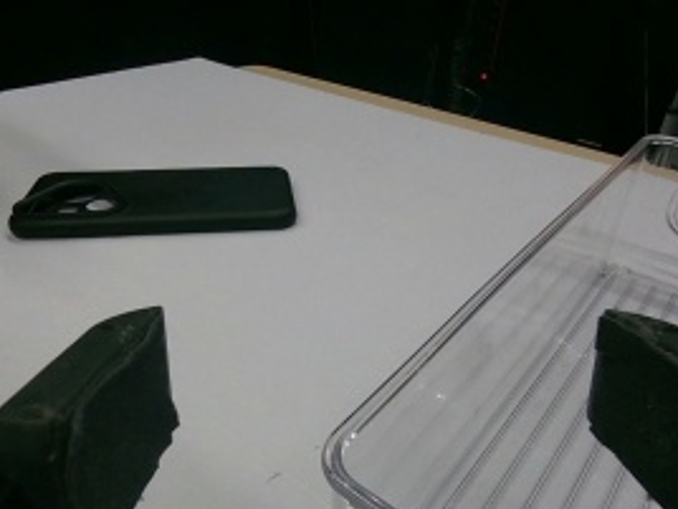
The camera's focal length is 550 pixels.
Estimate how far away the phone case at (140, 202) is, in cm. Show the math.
Real size ≈ 16.2 cm
Opposite edges: (13, 207), (291, 197)
Size in pixels = √((291 − 13)² + (207 − 197)²) = 278 px
Depth = focal length × real size / size in pixels = 550 × 16.2 / 278 = 32.1 cm
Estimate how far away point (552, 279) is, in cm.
20.7
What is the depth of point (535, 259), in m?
0.172
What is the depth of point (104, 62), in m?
1.334
